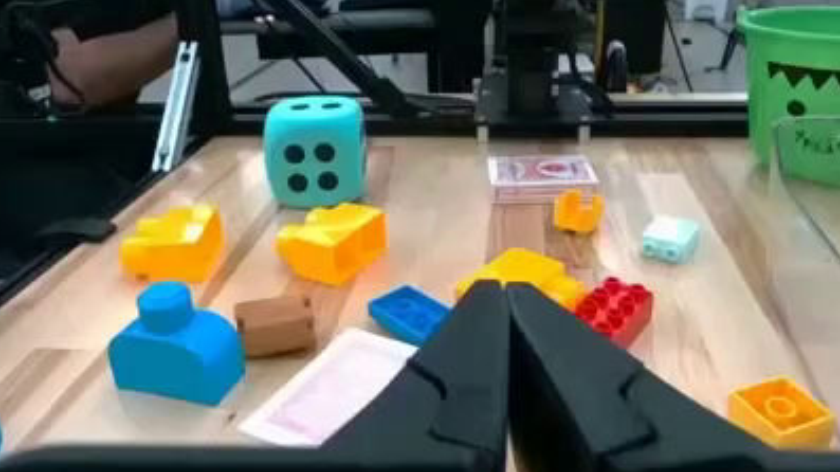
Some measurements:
Prompt: sideways and vertical correction to aim the gripper at the card at <348, 375> (inches)? No need to be exact. Use a full sentence.
Response: For a straight-on approach to the card at <348, 375>, shift the end effector 2 in to the left and 6 in down.

Prompt: if the hand moves 30 in straight ahead, does it still fall short of the yellow block at <170, 250>
Yes or no?
Response: No.

Prompt: How far does the arm still need to advance before the fingertips are even with the card at <348, 375> (inches)? No need to be exact. Use a full sentence.
Response: The gripper's remaining advance to be level with the card at <348, 375> is 8 in.

Prompt: How far should you strafe to line up with the yellow block at <170, 250> (inches)? No need to be exact. Use a full sentence.
Response: Relative to the jaws, the side-to-side position of the yellow block at <170, 250> is 8 in to the left.

